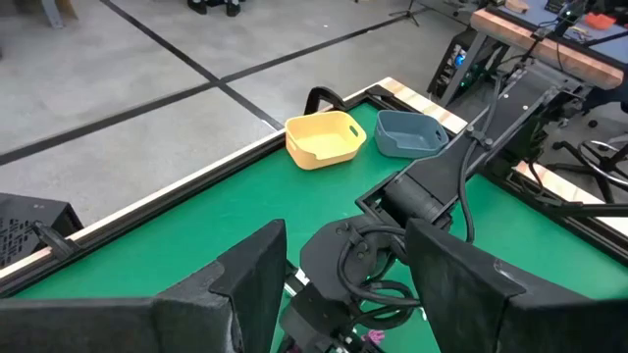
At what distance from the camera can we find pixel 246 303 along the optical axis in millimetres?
65

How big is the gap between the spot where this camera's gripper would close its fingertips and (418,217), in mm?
229

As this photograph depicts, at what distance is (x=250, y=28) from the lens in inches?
124.80

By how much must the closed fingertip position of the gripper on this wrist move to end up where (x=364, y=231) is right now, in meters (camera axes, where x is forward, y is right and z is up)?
(0.163, 0.030, -0.026)

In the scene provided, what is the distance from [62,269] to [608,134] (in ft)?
13.46

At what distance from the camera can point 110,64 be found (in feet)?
7.62

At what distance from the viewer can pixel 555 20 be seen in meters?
1.94

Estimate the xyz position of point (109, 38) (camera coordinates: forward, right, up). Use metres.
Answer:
(2.548, -1.681, 1.143)

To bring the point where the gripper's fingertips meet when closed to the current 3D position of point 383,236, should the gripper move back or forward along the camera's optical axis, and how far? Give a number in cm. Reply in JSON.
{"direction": "forward", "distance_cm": 16.8}

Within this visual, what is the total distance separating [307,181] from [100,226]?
0.35 metres

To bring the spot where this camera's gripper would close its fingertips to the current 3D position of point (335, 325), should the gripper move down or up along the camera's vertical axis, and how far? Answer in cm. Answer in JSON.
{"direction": "down", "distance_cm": 11.6}

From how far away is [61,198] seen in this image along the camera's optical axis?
4.930ft

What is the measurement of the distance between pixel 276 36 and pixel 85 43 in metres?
1.61

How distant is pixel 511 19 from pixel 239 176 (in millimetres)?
2065

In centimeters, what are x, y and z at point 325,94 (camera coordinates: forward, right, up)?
(78.6, 2.0, 21.0)

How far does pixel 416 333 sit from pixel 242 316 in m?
0.47

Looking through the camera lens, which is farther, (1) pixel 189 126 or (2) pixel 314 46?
(2) pixel 314 46

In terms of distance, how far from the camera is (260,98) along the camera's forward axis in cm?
239.9

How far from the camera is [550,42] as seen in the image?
1.73 m

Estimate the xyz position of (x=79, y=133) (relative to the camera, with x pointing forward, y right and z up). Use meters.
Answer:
(1.805, -1.359, 0.264)

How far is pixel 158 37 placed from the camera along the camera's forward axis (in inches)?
106.78

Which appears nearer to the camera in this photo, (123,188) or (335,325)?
(335,325)

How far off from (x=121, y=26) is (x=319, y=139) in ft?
9.53

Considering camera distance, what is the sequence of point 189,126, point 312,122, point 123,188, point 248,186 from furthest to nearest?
point 189,126
point 123,188
point 312,122
point 248,186

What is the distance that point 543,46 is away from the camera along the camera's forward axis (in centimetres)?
174.0

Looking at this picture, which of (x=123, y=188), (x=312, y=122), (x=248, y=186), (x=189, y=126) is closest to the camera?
(x=248, y=186)

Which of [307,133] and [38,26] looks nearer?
[307,133]
